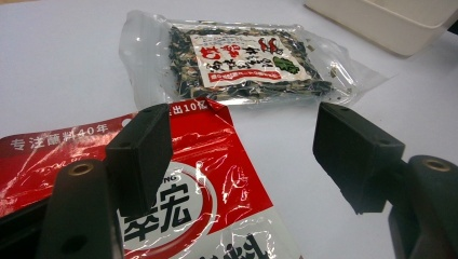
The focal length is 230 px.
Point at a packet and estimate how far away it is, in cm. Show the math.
Location: (234, 63)
Edge pixels: (122, 59), (347, 54)
Span in pixels = sqrt((347 - 122)**2 + (59 - 54)**2) = 225 px
True span ~ 26.9 cm
Distance = focal length * true span / span in pixels = 230 * 26.9 / 225 = 27.5 cm
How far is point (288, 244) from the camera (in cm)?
15.4
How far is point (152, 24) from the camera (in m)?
0.292
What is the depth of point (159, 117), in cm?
9.5
